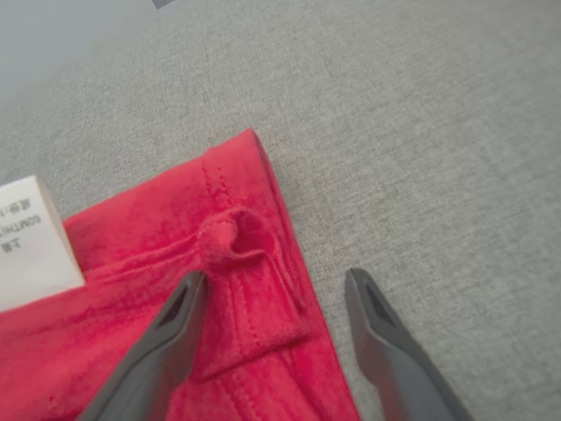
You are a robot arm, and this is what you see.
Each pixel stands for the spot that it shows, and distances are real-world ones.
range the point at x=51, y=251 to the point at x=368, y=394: 0.09 m
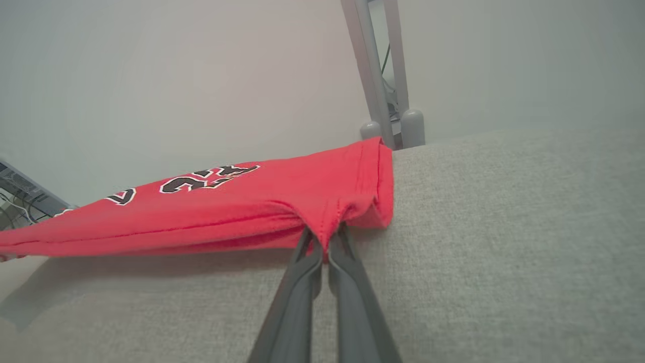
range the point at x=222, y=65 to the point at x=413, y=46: 0.31 m
